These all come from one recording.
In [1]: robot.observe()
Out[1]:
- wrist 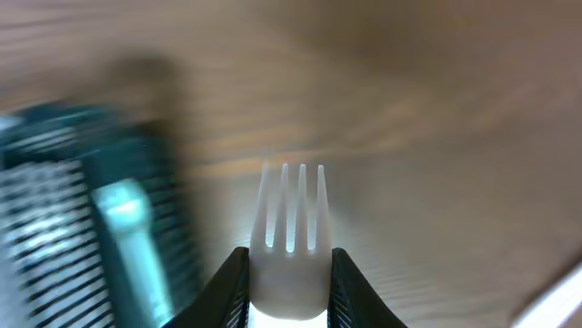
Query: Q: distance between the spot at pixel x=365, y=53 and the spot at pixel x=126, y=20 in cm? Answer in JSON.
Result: {"answer_cm": 24}
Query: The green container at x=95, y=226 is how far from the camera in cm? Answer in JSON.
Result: {"answer_cm": 29}
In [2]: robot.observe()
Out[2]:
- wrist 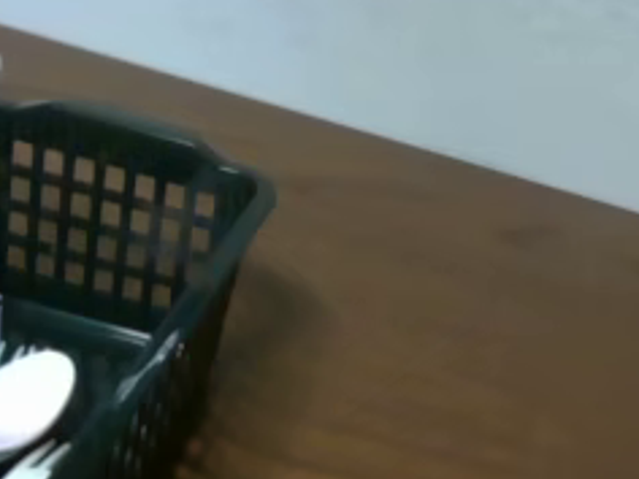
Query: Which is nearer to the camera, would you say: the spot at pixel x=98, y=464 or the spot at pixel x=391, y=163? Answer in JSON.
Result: {"answer": "spot at pixel x=98, y=464"}
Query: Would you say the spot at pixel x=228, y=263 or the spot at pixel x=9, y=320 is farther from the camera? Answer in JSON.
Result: {"answer": "spot at pixel x=9, y=320"}
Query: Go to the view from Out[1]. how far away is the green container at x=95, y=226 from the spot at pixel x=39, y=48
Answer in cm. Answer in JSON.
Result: {"answer_cm": 20}
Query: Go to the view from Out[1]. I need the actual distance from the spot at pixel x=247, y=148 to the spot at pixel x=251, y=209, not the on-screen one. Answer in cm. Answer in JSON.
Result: {"answer_cm": 6}
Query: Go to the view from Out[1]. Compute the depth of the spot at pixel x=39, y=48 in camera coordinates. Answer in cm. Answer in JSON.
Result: {"answer_cm": 32}
